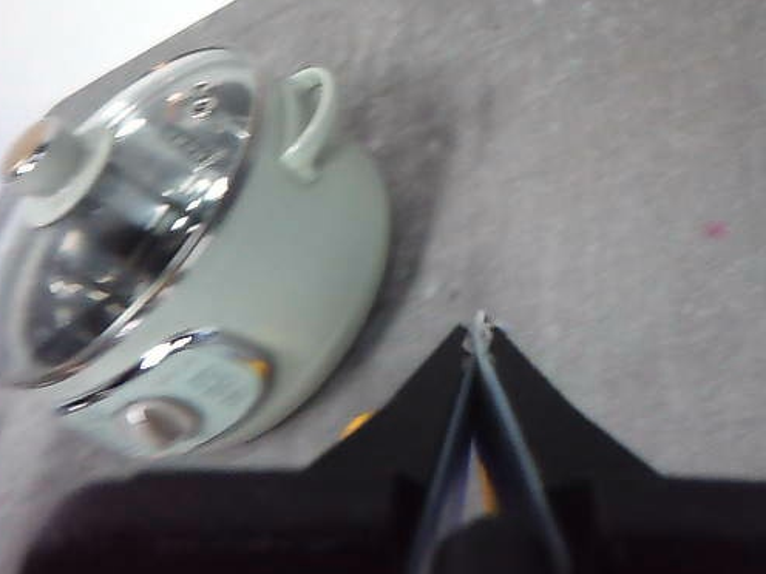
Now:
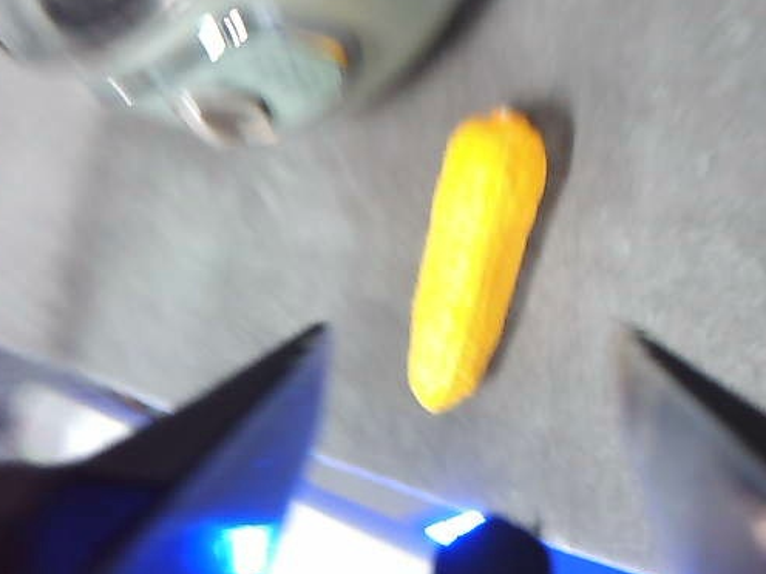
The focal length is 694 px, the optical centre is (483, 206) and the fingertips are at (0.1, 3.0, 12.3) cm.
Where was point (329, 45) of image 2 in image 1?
[254, 363]
